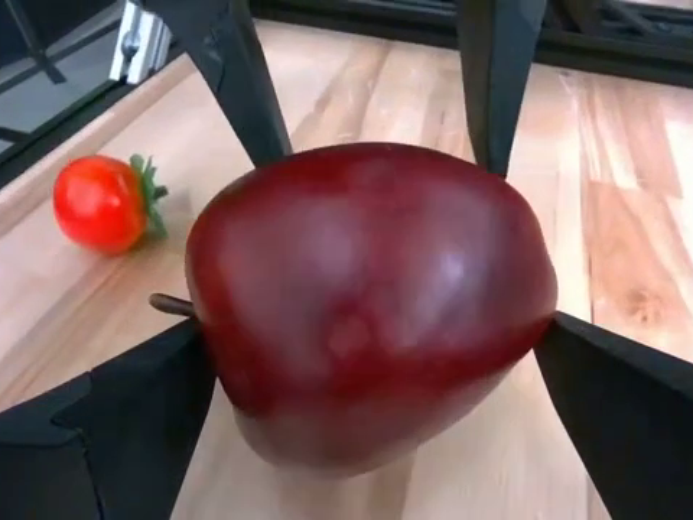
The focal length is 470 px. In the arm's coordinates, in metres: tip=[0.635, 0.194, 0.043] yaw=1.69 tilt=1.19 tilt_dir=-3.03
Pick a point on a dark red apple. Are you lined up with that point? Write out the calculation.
Dark red apple: pixel (371, 279)
Where the gripper would land if it went straight down: (390, 337)
Gap right in the picture: about -0.008 m
Gap up in the picture: about -0.012 m (measured parallel to the ground, though from here the point appears above the landing spot)
Picture right, in the arm's axes = (cos(yaw), sin(yaw)) = (cos(1.69), sin(1.69)) = (-0.119, 0.993)
Picture up, in the arm's axes = (-sin(yaw), cos(yaw)) = (-0.993, -0.119)
Move = gap right * picture right + gap up * picture up = -0.008 * (-0.119, 0.993) + (-0.012) * (-0.993, -0.119) = (0.013, -0.007) m
New position = tip + move = (0.635, 0.194) + (0.013, -0.007) = (0.648, 0.187) m
Distance to move = sqrt(0.013^2 + (-0.007)^2) = 0.015 m
Lined up (within 0.02 m)? 0.015 < 0.02, so yes
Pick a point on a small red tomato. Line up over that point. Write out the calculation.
Small red tomato: pixel (106, 189)
Where the gripper would land if it went straight down: (390, 337)
Gap right in the picture: about -0.089 m
Gap up in the picture: about 0.059 m
Picture right, in the arm's axes = (cos(yaw), sin(yaw)) = (cos(1.69), sin(1.69)) = (-0.119, 0.993)
Picture up, in the arm's axes = (-sin(yaw), cos(yaw)) = (-0.993, -0.119)
Move = gap right * picture right + gap up * picture up = -0.089 * (-0.119, 0.993) + 0.059 * (-0.993, -0.119) = (-0.048, -0.095) m
New position = tip + move = (0.635, 0.194) + (-0.048, -0.095) = (0.587, 0.099) m
Distance to move = sqrt((-0.048)^2 + (-0.095)^2) = 0.106 m
Already lined up (within 0.02 m)? 0.106 >= 0.02, so no
